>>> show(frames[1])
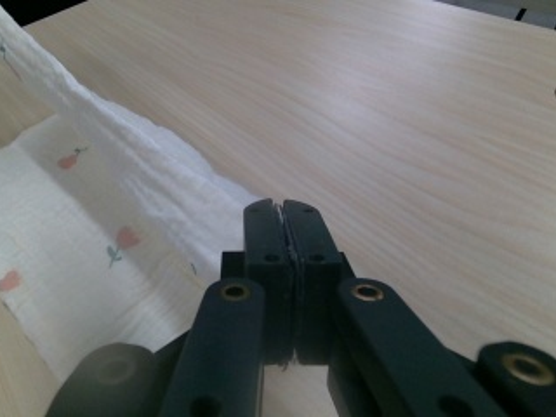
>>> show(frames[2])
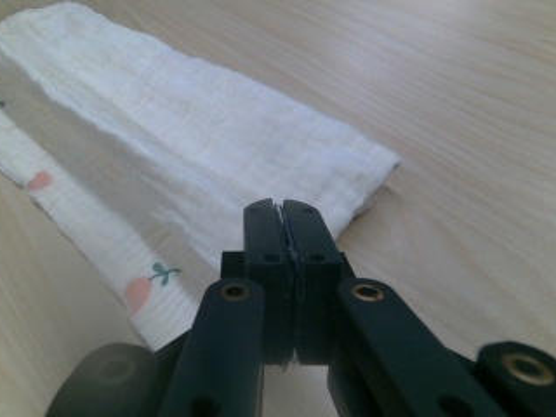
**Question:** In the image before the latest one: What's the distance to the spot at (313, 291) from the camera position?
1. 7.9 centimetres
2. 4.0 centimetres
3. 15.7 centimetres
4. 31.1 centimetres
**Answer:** 1.

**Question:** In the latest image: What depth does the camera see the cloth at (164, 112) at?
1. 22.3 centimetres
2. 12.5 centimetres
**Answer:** 1.

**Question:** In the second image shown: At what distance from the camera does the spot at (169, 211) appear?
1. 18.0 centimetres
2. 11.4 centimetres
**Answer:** 1.

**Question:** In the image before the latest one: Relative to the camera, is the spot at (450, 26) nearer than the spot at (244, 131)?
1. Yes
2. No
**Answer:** 2.

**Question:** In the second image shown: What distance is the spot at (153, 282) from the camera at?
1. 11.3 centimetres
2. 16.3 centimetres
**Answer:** 2.

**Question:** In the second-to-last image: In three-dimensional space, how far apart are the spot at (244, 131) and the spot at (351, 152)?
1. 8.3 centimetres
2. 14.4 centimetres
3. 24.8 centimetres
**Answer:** 1.

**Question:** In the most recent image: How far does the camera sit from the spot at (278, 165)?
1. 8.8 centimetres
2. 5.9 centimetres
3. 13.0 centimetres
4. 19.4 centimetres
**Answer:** 4.

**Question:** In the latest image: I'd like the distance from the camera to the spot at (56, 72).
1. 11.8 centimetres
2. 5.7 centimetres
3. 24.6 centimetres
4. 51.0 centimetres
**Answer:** 3.

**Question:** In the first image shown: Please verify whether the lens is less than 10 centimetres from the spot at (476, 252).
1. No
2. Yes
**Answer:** 1.

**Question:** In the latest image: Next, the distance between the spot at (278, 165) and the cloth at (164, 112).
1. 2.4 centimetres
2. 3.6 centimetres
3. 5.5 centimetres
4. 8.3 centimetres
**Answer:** 4.

